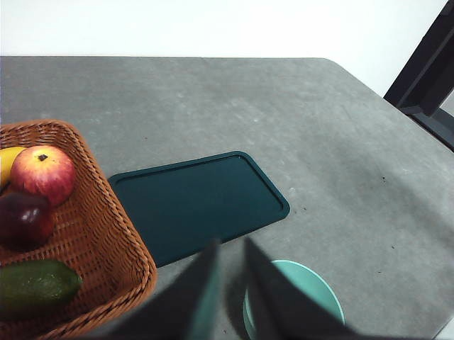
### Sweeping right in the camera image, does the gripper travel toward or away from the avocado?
away from

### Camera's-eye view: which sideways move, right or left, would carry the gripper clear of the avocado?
right

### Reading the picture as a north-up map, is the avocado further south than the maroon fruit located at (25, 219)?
yes

